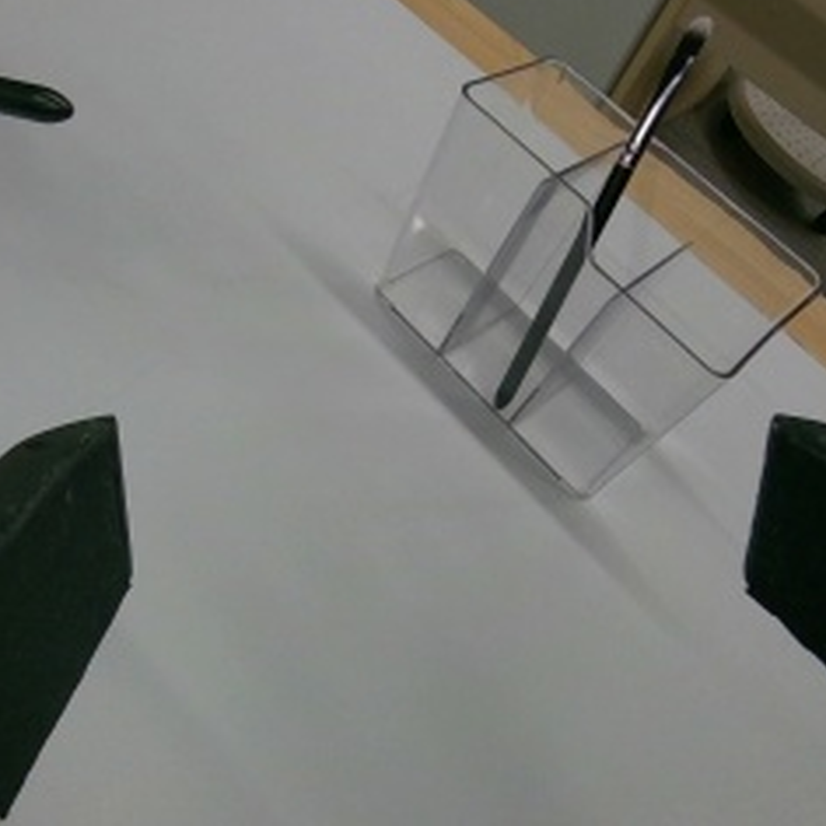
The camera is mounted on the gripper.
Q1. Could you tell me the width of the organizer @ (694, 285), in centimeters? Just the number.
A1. 12.3

